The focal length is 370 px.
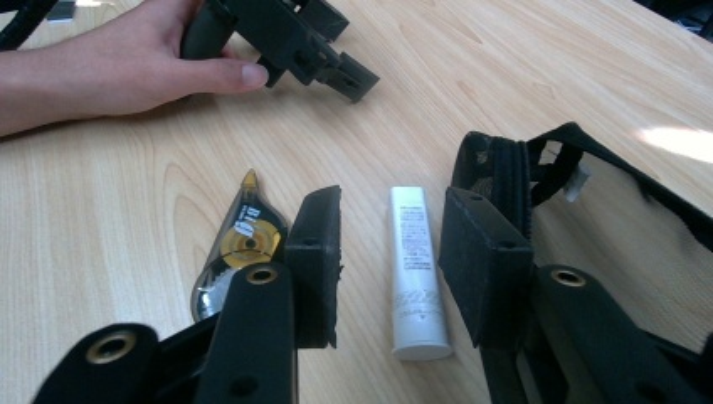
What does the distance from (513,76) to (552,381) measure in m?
0.29

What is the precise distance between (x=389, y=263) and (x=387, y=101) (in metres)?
0.13

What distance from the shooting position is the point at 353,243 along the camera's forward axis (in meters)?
0.21

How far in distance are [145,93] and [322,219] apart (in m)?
0.20

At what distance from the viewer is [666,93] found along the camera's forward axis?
0.29 m

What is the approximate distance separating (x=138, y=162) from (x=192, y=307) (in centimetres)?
11.8

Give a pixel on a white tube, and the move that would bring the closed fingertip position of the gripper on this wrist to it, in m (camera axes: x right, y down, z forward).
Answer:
[416,273], offset (0.020, 0.028, 0.062)

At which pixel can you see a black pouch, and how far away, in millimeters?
(538, 172), 200 millimeters

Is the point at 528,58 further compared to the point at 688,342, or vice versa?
the point at 528,58

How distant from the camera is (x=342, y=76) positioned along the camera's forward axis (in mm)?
244

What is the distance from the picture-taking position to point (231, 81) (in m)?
0.23

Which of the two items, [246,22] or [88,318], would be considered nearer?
[88,318]

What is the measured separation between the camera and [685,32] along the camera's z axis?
0.35 meters

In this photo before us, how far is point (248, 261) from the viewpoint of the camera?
0.608 ft

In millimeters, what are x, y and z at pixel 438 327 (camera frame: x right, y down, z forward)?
(36, 55, 160)

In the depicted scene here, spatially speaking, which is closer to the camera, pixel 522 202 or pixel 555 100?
pixel 522 202

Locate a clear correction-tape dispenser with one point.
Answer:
[237,244]

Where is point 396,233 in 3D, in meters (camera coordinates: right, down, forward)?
(0.021, 0.017, 0.191)

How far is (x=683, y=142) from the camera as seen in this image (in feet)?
0.86

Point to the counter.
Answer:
(108, 219)

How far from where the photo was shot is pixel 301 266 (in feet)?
0.25
